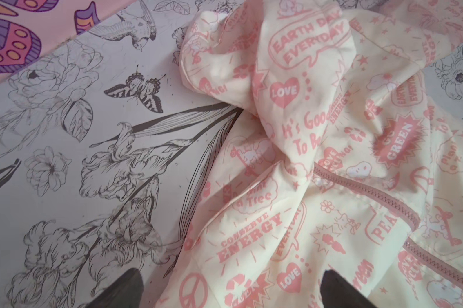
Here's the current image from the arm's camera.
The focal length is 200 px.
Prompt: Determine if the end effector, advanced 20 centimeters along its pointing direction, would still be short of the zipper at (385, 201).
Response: No.

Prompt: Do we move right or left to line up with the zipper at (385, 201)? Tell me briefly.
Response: Easy: right.

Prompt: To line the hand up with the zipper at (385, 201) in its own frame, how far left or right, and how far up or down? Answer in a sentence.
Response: It's 17.4 centimeters to the right and 4.2 centimeters down in the gripper's frame.

